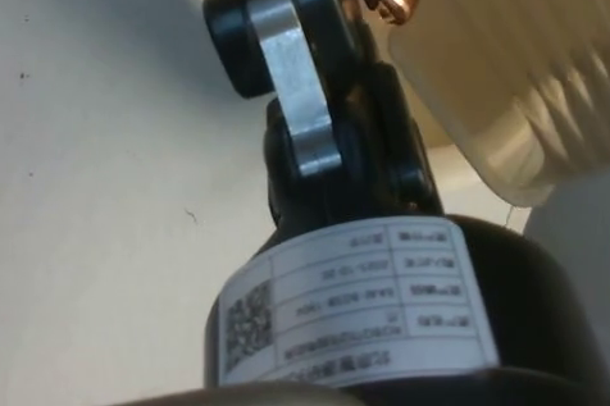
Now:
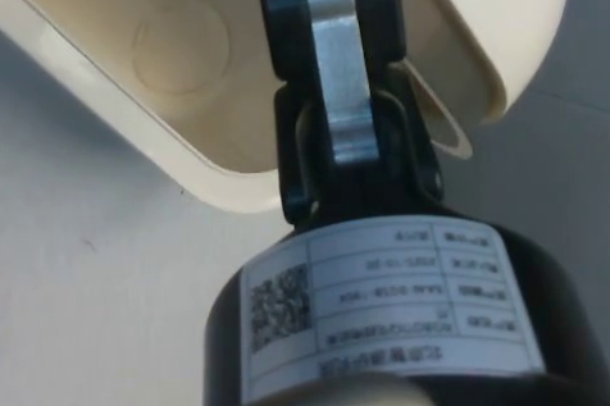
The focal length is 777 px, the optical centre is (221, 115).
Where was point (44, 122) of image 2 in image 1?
[154, 78]
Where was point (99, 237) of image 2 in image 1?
[202, 209]
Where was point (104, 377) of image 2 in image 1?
[195, 360]
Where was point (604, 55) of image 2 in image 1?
out of view
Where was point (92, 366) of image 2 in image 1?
[184, 348]
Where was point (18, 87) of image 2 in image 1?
[130, 37]
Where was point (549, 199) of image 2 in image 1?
out of view
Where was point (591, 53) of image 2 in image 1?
out of view
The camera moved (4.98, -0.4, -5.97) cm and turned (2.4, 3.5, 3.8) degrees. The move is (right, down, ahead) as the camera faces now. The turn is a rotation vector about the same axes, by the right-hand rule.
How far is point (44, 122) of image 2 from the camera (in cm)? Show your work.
Match in image 1: (154, 78)
Lens distortion: small
Without the rotation = (154, 78) rotated by (-2.4, -3.5, -3.8) degrees = (105, 117)
Shift in x = 105 - 44 = 61 px
Pixels from centre = 105 - 221 = -116 px
Depth = (focal length × move right - pixels from centre × move ahead) / shift = (777 × 4.98 - (-116) × (-5.97)) / 61 = (3869.46 - 692.52) / 61 = 3176.94 / 61 = 52.1 cm
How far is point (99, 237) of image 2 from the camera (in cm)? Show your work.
Match in image 1: (202, 209)
Lens distortion: small
Without the rotation = (202, 209) rotated by (-2.4, -3.5, -3.8) degrees = (162, 245)
Shift in x = 162 - 99 = 63 px
Pixels from centre = 162 - 221 = -59 px
Depth = (focal length × move right - pixels from centre × move ahead) / shift = (777 × 4.98 - (-59) × (-5.97)) / 63 = (3869.46 - 352.23) / 63 = 3517.23 / 63 = 55.8 cm
